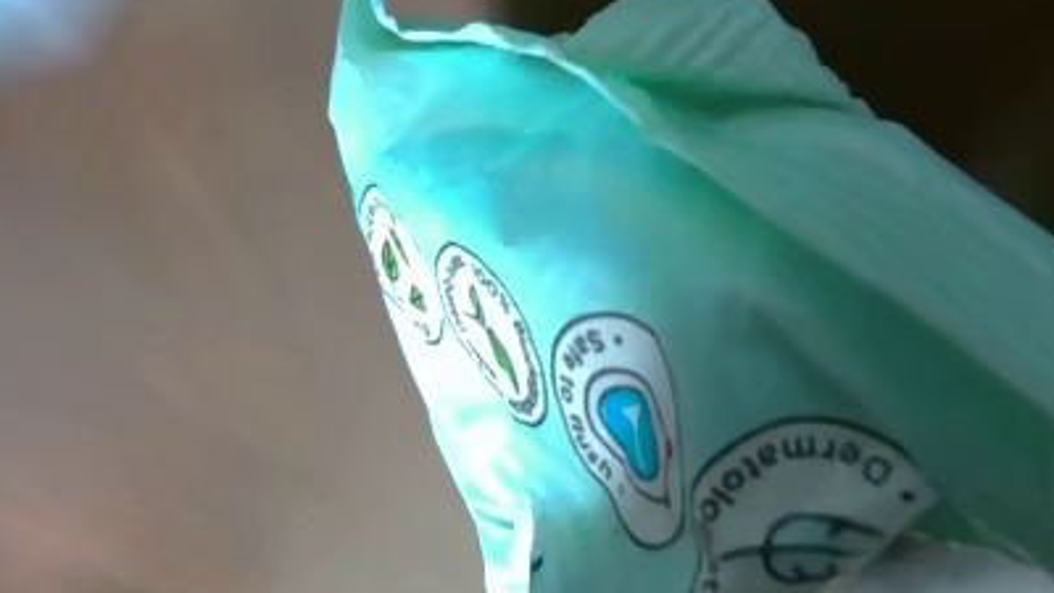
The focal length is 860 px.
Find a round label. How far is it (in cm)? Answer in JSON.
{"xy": [812, 488], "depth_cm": 6.3}
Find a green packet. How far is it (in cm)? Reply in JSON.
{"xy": [770, 362], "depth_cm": 6.4}
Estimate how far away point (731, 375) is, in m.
0.064
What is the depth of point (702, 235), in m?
0.066
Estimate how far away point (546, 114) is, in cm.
7.4
